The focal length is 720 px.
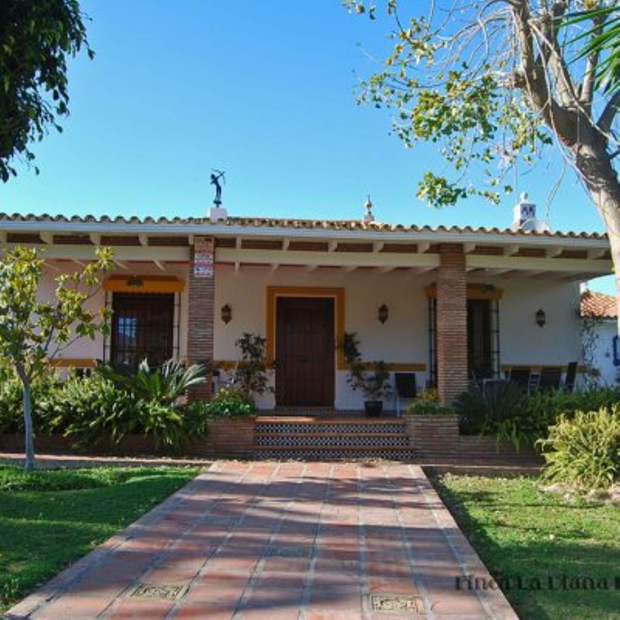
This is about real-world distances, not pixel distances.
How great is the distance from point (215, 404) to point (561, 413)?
16.3 ft

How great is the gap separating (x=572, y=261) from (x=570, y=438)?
14.6 feet

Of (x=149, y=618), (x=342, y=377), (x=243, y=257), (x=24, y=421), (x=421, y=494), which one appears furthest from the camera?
(x=342, y=377)

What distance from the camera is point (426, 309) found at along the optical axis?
13766 mm

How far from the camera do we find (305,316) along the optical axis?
543 inches

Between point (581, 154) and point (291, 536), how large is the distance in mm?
5500

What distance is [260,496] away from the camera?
7.12 meters

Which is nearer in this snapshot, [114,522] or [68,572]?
[68,572]

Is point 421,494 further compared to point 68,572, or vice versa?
point 421,494

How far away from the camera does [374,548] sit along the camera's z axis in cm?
514

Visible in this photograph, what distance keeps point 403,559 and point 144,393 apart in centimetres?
632

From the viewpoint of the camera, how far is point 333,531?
18.6ft

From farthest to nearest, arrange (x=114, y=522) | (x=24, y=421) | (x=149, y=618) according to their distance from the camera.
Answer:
(x=24, y=421), (x=114, y=522), (x=149, y=618)

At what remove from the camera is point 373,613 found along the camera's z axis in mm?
3748

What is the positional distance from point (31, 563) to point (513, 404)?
7728 mm

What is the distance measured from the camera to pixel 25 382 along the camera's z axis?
26.4 ft

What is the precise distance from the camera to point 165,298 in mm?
13516

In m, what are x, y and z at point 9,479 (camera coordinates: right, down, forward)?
(-3.10, 1.75, 7.41)

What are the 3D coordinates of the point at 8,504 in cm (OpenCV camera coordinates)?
(-271, 175, 644)

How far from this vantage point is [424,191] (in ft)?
30.5

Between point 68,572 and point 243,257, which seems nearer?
point 68,572

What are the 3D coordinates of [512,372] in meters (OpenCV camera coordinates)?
(3.78, 1.17, 13.40)

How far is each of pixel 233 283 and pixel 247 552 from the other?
28.9 feet
